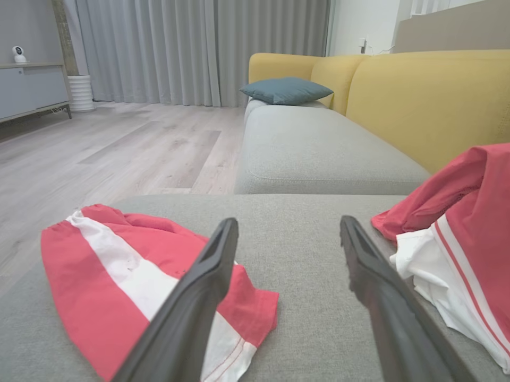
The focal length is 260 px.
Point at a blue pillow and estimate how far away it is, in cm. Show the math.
Location: (285, 89)
Edges: (240, 91), (332, 91)
Size in pixels = 332 − 240 = 92 px
True size ≈ 63.6 cm
Depth = focal length × true size ÷ size in pixels = 260 × 63.6 ÷ 92 = 179.7 cm
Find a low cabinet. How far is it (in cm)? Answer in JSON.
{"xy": [0, 95], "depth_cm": 166.8}
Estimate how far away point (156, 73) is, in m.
3.281
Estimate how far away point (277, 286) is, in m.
0.272
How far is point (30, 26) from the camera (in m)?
2.249
